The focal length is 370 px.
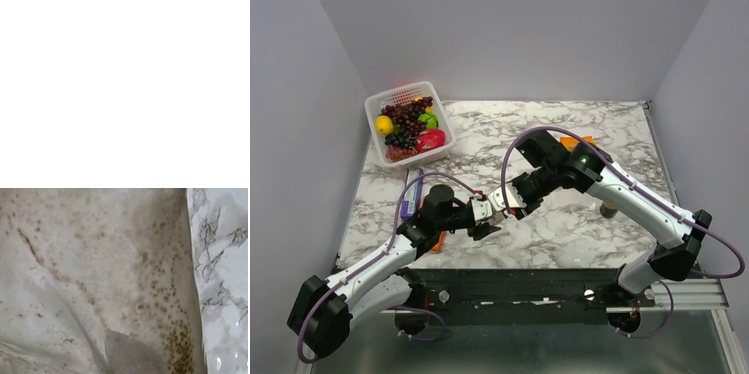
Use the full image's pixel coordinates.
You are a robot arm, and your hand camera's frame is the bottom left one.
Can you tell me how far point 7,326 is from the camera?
0.08 metres

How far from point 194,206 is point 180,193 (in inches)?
11.37

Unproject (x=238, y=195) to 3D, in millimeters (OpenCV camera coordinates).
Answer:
(101, -75, 346)

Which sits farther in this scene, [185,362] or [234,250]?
[234,250]

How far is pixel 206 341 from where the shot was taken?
286 mm

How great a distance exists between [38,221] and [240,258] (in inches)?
10.85

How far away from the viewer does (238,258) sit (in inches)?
12.45

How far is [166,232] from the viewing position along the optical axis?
0.07m

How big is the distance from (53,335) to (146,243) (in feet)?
0.09

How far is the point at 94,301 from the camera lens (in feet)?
0.22

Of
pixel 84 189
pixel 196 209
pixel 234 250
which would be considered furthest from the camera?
pixel 196 209

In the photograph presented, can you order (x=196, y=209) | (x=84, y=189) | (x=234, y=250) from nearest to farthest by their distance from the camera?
(x=84, y=189) < (x=234, y=250) < (x=196, y=209)

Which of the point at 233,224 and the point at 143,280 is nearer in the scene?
the point at 143,280

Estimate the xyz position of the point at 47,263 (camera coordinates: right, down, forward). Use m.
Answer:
(-0.014, -0.003, 0.067)

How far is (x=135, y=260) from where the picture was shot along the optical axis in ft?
0.21

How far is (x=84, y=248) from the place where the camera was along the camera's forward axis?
0.06m

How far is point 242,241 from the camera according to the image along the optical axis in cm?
32.3

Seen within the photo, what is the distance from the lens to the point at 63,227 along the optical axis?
0.207ft

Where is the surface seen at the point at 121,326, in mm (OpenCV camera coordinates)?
(0, 8, 67)

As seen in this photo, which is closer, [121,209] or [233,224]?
[121,209]

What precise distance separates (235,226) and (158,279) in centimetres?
28.2

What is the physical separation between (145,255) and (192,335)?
0.063 ft
